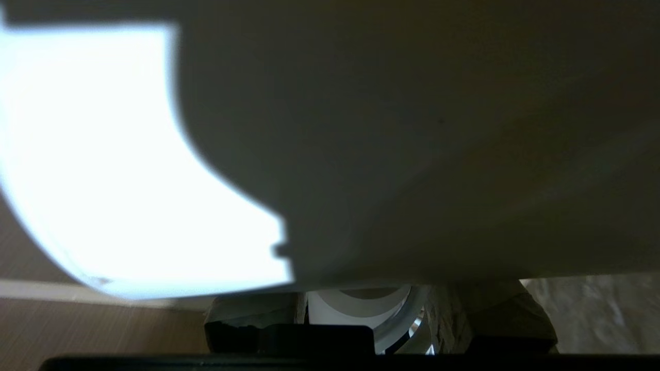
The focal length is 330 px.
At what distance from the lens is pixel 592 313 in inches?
10.98

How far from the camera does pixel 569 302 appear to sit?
296 mm
